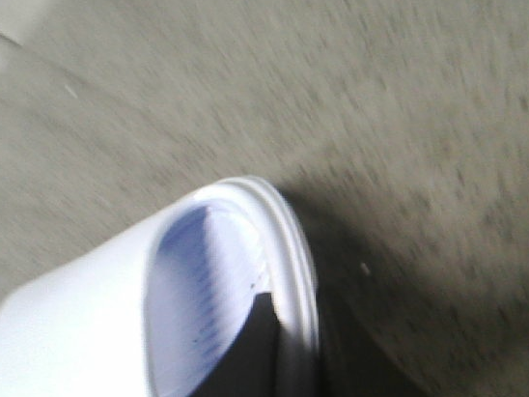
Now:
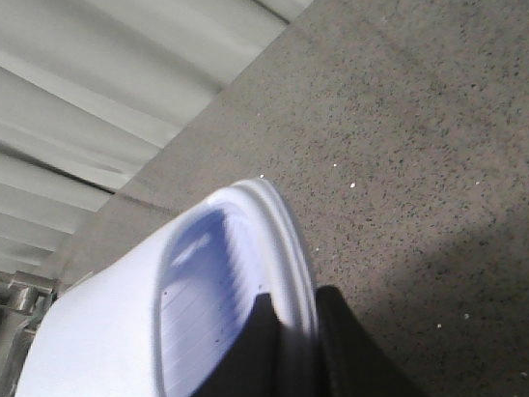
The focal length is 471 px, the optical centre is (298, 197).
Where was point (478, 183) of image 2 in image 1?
hidden
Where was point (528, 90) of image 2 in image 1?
hidden
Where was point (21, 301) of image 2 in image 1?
out of view
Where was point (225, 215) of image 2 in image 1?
moved
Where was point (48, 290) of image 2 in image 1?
out of view
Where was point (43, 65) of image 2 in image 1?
out of view
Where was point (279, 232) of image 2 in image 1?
moved
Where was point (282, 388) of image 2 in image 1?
on the gripper
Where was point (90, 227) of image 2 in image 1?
out of view
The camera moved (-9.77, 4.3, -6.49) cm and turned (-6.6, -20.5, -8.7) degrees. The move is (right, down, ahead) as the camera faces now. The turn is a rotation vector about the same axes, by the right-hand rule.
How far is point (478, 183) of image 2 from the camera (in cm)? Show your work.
In image 1: hidden, so can't triangulate
Depth by eye ≈ 29.7 cm
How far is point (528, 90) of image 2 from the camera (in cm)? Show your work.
In image 1: hidden, so can't triangulate
Depth by eye ≈ 29.4 cm
